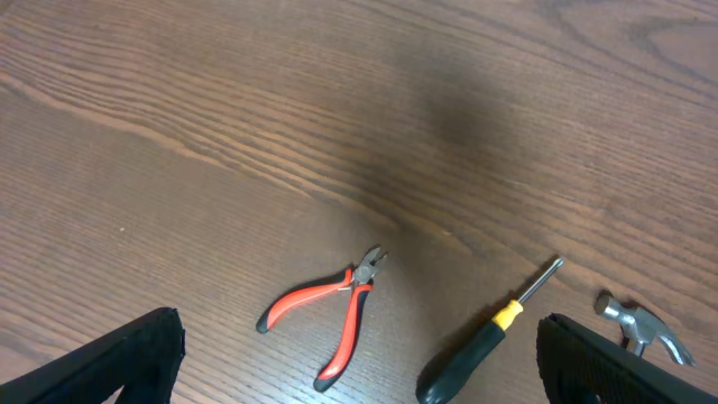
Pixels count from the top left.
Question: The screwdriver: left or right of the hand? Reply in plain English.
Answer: Right, judging by the image.

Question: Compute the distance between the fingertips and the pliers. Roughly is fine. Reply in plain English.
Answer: About 186 mm straight-line.

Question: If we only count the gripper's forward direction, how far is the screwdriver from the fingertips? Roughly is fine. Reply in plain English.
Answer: 99 mm more.

